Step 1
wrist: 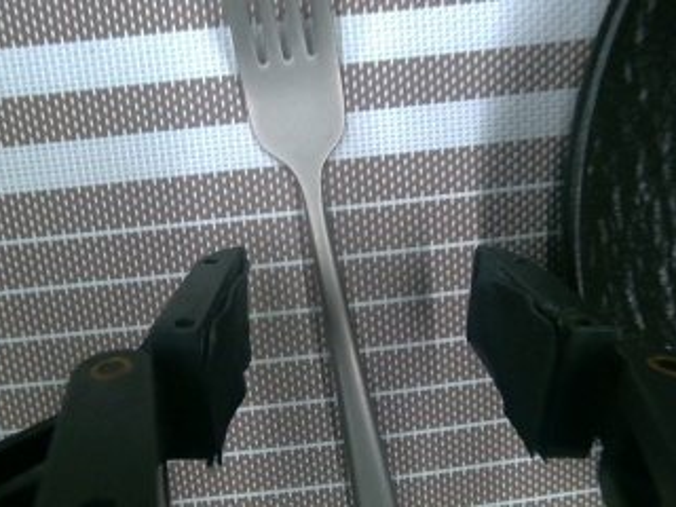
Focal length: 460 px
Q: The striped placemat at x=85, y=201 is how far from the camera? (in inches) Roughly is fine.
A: ~4 in
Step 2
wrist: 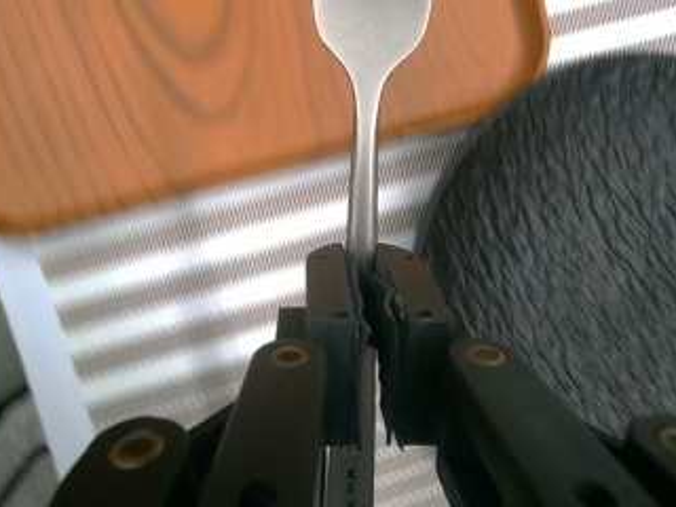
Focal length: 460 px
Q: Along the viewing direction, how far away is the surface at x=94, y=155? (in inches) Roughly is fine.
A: ~8 in
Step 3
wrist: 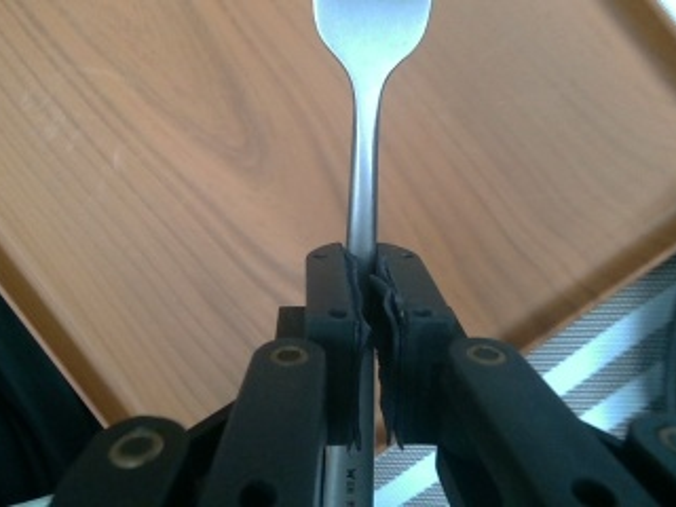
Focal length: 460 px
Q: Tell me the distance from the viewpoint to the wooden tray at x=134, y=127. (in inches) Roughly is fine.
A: ~8 in
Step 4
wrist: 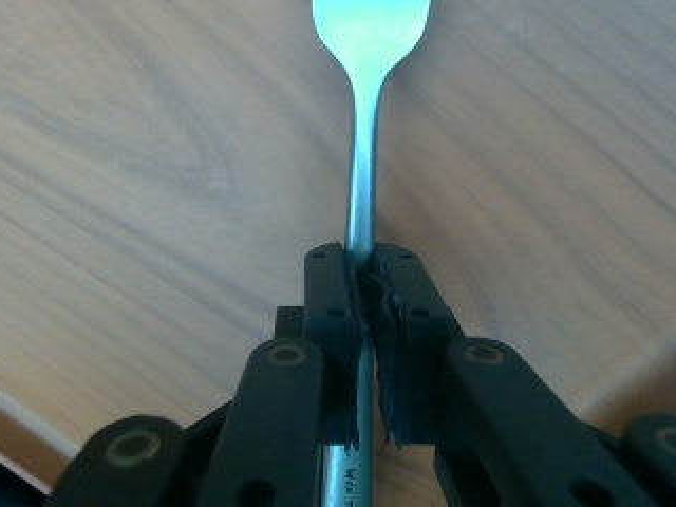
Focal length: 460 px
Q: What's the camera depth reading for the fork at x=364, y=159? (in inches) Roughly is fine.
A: ~4 in
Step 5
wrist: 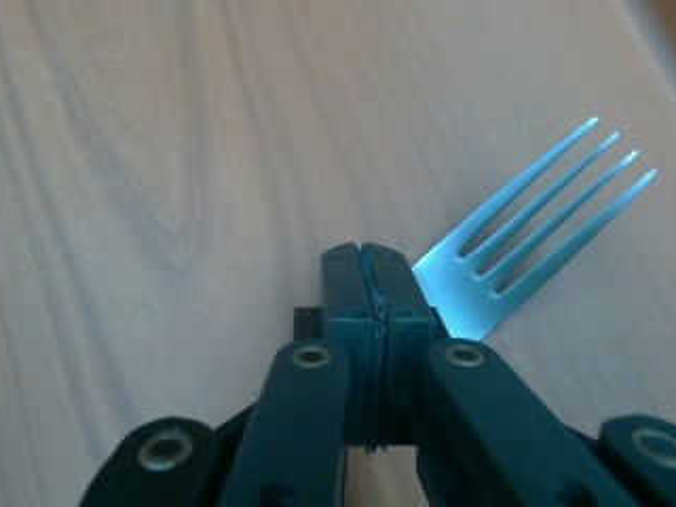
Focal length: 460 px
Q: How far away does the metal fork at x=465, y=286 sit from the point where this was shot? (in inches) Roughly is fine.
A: ~4 in
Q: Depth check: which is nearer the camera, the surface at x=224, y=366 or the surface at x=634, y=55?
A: The surface at x=224, y=366
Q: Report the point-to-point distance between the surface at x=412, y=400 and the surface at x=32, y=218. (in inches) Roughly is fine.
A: ~4 in
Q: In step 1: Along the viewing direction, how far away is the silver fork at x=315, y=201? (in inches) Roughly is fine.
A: ~5 in
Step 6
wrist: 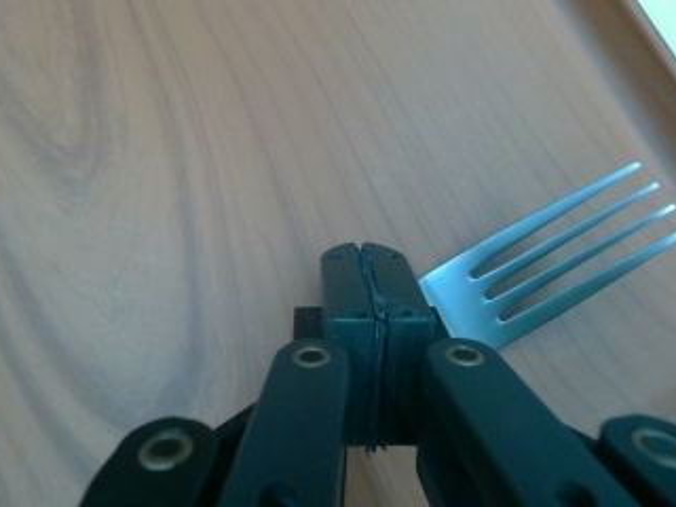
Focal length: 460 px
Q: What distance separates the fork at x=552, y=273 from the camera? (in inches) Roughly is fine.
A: ~5 in
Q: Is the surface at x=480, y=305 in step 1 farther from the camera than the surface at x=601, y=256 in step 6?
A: No
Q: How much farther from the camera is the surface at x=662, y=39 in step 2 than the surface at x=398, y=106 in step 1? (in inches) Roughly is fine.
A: 4 in
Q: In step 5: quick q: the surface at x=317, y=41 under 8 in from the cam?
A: Yes
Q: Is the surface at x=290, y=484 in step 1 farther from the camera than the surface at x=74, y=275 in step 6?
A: Yes
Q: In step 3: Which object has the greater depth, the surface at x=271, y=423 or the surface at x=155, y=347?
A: The surface at x=155, y=347
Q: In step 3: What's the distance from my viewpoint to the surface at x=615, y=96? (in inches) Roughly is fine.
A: ~7 in
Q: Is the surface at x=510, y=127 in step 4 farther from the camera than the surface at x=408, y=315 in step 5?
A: Yes
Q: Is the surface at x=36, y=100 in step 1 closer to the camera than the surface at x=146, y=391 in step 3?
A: Yes
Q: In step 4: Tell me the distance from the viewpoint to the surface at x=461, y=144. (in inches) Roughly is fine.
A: ~4 in
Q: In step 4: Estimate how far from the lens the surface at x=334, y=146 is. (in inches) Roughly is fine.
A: ~5 in
